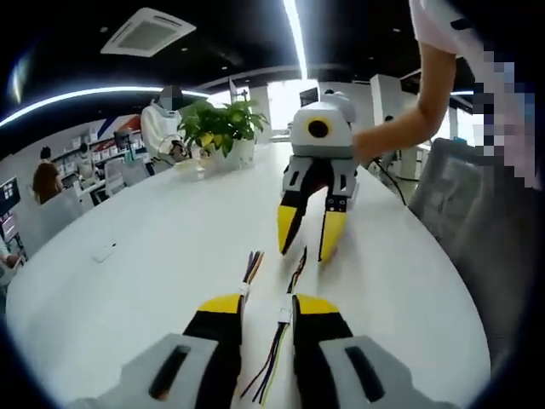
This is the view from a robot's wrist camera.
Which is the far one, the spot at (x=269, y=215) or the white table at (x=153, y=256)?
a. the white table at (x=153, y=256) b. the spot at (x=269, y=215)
b
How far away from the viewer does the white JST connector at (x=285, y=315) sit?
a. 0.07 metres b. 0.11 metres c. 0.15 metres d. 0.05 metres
c
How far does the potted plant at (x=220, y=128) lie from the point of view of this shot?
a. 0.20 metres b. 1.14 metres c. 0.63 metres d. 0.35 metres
c
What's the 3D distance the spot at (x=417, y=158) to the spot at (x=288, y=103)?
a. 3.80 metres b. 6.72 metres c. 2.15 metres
a
